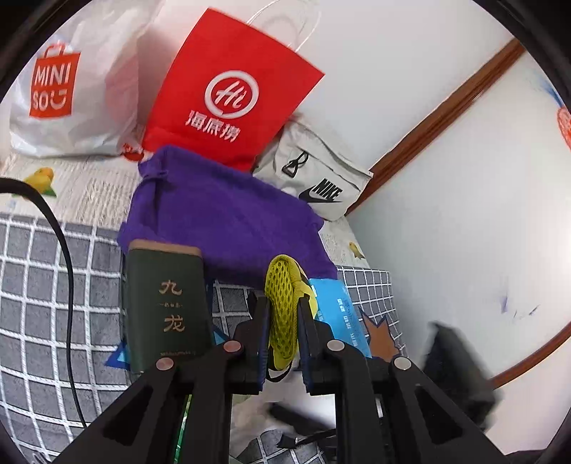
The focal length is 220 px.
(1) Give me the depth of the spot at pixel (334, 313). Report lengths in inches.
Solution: Depth: 11.9 inches.
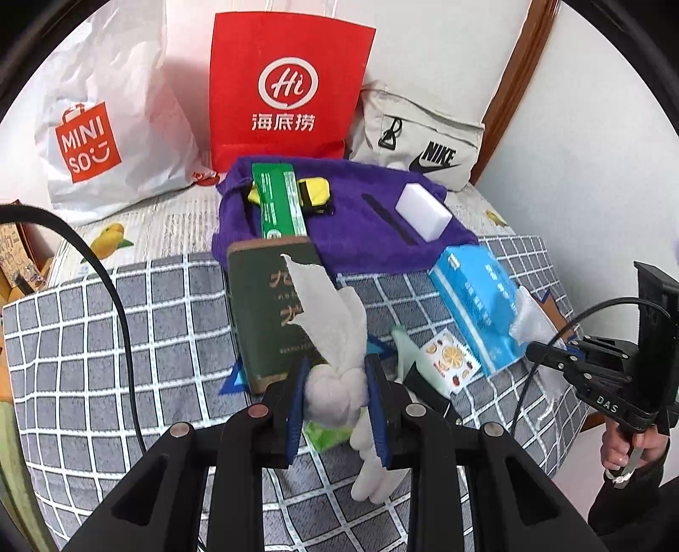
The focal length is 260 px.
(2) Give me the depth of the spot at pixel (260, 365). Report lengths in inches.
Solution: Depth: 6.3 inches.
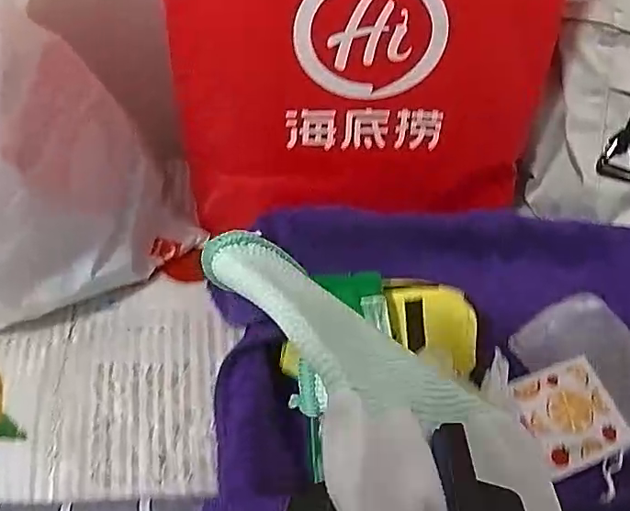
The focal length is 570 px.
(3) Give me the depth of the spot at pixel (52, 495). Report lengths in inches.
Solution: Depth: 10.4 inches.
